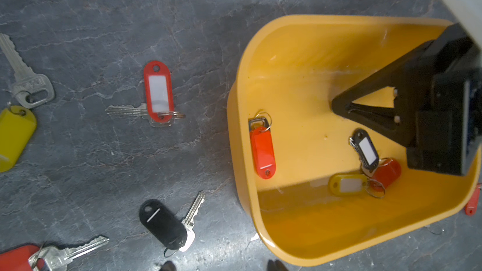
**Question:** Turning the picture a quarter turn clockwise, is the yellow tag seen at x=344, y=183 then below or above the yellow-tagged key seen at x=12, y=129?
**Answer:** Below.

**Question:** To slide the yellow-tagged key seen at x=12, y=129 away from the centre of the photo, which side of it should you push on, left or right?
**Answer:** Right.

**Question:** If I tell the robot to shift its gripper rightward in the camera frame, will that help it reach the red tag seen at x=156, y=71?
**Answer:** No.

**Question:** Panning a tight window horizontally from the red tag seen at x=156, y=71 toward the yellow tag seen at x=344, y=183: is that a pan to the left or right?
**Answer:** Right.

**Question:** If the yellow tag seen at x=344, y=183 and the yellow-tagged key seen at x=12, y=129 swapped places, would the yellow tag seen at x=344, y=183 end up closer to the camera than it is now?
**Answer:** Yes.

